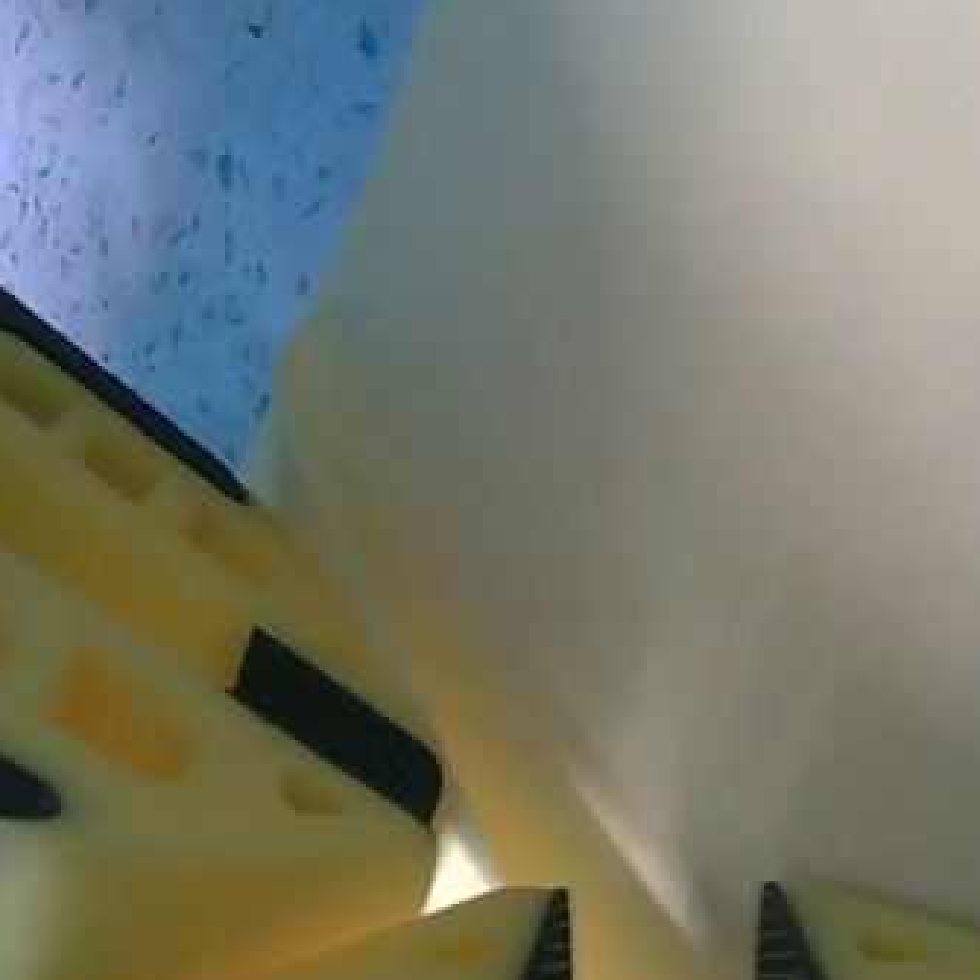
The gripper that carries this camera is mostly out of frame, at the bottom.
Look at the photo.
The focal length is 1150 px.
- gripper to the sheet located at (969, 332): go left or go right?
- Right.
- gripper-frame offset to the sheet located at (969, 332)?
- 0.022 m right, then 0.047 m up, then 0.014 m forward.
